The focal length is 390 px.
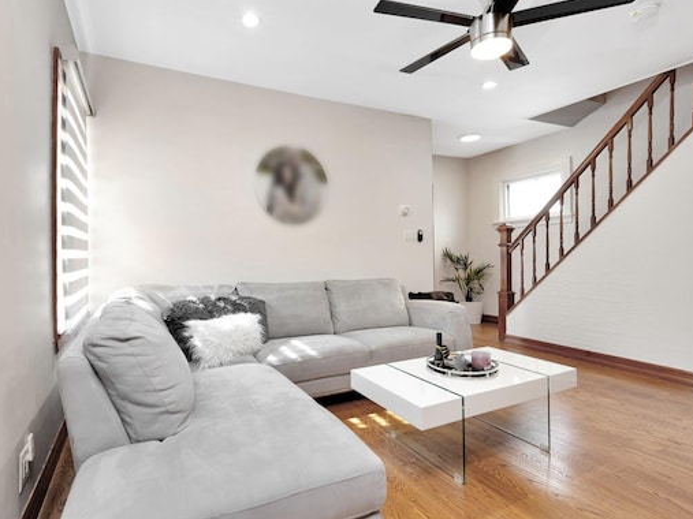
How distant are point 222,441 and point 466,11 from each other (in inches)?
106

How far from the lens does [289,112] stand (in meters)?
3.50

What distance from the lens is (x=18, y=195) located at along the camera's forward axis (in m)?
1.34

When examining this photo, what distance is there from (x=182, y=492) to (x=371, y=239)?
3.12m

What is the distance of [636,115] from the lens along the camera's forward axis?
170 inches

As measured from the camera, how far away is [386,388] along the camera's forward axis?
190cm

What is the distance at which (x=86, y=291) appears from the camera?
8.79 ft

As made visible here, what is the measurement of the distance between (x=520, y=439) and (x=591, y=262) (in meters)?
2.41

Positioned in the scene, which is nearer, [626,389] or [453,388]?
[453,388]

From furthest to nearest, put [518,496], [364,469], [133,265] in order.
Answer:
[133,265]
[518,496]
[364,469]

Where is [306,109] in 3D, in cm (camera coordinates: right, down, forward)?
(-38, -140, 359)

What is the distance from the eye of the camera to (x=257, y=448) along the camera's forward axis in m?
1.23

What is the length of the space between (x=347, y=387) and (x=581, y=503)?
4.58 feet

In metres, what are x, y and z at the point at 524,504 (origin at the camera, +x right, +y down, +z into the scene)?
(0.73, 1.02, 1.69)

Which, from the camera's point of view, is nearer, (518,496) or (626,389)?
(518,496)

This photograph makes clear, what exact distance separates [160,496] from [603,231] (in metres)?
4.19

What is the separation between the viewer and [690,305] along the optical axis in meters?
3.32

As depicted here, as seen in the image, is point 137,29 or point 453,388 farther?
point 137,29

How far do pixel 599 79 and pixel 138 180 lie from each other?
13.0 ft

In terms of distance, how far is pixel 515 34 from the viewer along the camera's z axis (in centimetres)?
277

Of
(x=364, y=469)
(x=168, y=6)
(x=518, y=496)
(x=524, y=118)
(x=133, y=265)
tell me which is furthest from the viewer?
(x=524, y=118)

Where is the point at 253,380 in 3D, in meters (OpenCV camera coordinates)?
(-0.45, 0.58, 1.84)

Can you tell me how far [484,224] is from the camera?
19.9ft
